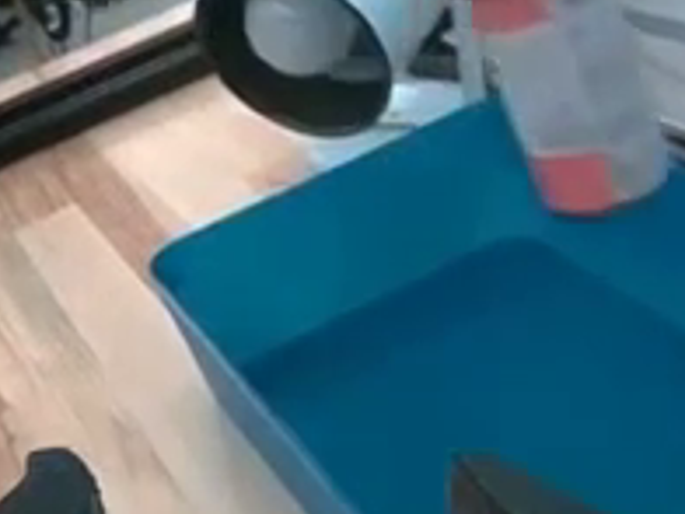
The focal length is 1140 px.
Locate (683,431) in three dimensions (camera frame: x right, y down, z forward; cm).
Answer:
(11.9, 6.3, 42.8)

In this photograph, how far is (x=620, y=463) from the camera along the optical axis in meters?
0.421

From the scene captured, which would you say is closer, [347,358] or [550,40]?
[550,40]

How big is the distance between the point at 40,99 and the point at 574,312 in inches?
19.19

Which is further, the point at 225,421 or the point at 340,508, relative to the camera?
the point at 225,421

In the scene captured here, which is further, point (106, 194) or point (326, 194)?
point (106, 194)

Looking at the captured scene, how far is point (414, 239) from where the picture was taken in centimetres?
54.1

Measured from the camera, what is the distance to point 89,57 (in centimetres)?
87.8

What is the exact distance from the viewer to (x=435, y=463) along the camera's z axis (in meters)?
0.440

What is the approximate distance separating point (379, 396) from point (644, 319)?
11.2cm

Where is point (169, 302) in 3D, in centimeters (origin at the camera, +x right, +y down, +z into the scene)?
(-7.0, 1.8, 44.9)

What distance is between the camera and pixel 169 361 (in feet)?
1.747

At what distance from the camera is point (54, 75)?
0.867 metres

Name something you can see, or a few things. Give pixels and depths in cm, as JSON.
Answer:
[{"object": "red-topped food coloring bottle", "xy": [560, 64], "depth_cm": 30.4}]

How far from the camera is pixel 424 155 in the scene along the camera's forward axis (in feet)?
1.746

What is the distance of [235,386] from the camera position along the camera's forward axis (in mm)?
423

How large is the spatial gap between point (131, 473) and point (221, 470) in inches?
1.60

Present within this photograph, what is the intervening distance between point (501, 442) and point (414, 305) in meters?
0.104
